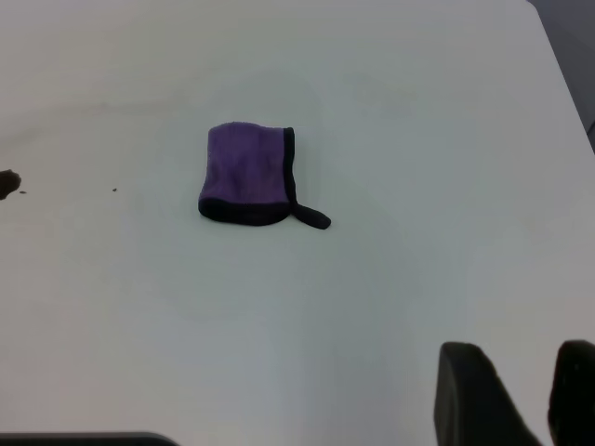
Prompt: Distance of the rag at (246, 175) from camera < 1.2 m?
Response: yep

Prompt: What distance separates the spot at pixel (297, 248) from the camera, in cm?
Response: 54.7 cm

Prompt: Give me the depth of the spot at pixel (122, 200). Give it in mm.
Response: 579 mm

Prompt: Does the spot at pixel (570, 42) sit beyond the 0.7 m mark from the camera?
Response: yep

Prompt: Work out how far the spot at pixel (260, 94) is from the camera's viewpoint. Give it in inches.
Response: 26.3 in

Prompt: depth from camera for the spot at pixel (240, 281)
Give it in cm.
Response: 52.6 cm

